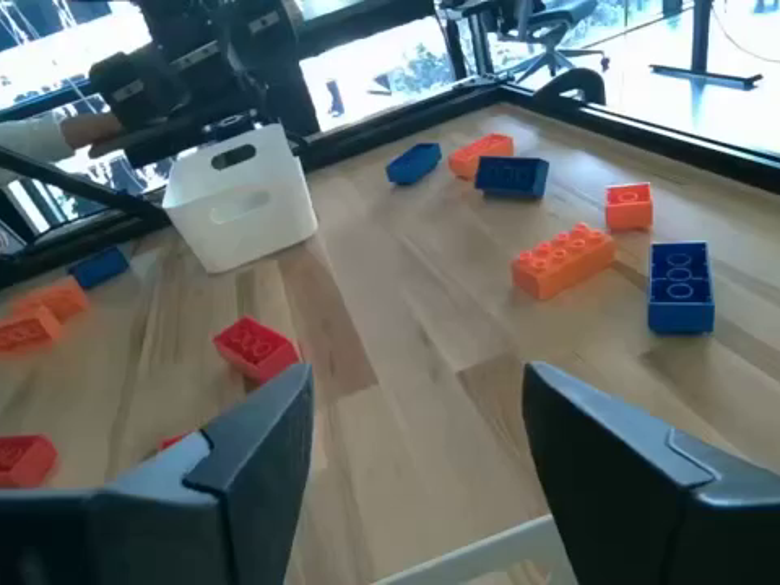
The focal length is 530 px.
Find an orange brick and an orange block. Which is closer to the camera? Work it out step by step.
Orange brick: at (629, 197), depth ≈ 39.1 cm
Orange block: at (571, 257), depth ≈ 35.5 cm
Comparison: 35.5 < 39.1
Closer: orange block
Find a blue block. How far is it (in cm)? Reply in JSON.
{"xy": [680, 267], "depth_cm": 31.3}
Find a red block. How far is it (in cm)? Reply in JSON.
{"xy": [4, 462], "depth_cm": 33.6}
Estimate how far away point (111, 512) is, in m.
0.04
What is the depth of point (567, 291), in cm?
36.2
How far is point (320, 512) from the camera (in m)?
0.27
